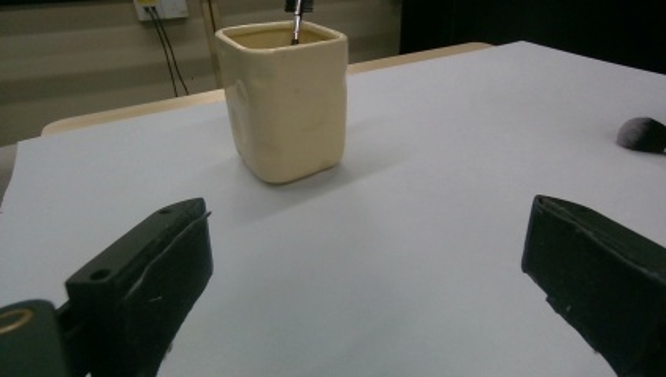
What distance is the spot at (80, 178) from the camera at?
roughly 29.5 cm
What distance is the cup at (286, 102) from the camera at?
roughly 23.8 cm
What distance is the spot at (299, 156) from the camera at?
roughly 27.1 cm
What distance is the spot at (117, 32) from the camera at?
roughly 118.8 cm
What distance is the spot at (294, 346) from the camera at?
roughly 17.5 cm
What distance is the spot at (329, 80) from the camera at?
roughly 24.8 cm
